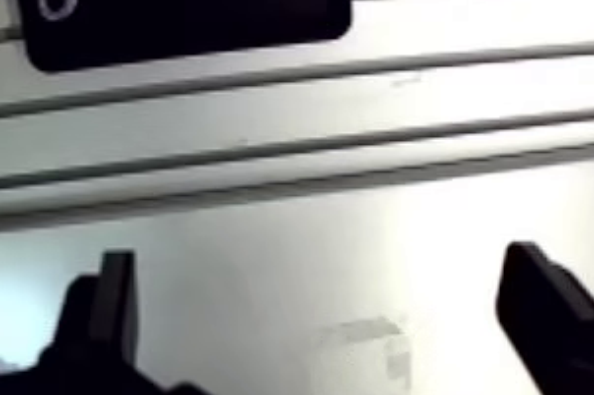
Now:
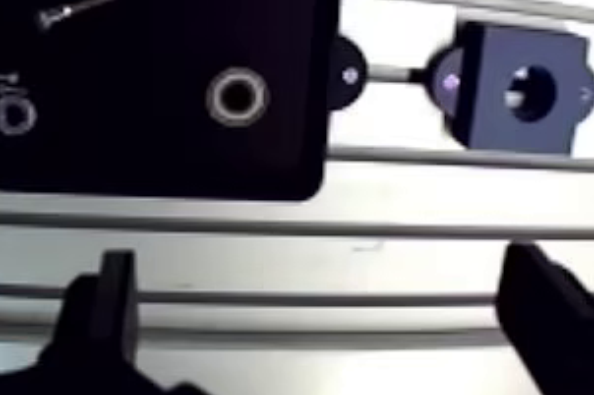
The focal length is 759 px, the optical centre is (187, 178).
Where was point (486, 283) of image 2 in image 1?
[525, 108]
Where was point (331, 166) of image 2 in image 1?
[357, 3]
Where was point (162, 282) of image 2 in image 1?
[217, 140]
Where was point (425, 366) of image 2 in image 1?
[481, 193]
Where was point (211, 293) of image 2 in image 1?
[265, 146]
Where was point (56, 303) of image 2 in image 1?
[119, 178]
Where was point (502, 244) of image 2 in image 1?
[534, 64]
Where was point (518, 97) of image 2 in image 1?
out of view
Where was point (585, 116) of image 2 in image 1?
out of view
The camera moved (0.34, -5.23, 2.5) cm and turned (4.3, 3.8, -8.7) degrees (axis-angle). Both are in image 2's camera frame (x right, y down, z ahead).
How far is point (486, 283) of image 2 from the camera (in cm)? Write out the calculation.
Same point in image 1: (525, 108)
Lens distortion: too large to triangulate
Depth by eye ≈ 48.3 cm
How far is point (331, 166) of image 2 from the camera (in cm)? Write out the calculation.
Same point in image 1: (357, 3)
Lens distortion: too large to triangulate
Depth by eye ≈ 45.2 cm
